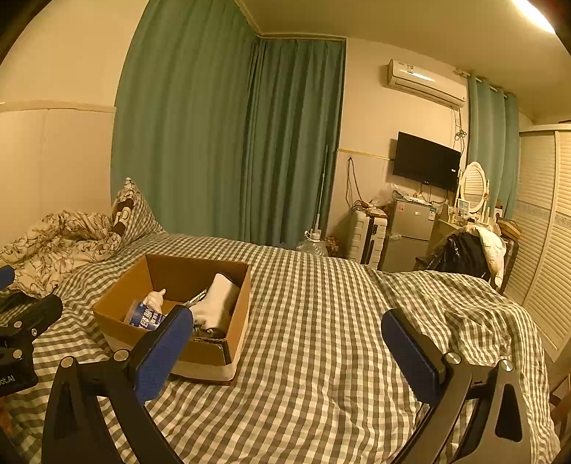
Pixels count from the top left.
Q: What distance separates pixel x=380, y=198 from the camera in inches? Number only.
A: 81
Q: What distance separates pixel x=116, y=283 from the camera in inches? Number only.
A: 11
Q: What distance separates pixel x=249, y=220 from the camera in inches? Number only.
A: 95
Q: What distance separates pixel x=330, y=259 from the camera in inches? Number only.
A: 26
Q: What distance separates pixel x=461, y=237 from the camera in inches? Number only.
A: 40
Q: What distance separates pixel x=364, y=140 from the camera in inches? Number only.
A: 78
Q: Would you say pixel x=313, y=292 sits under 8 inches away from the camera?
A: No.
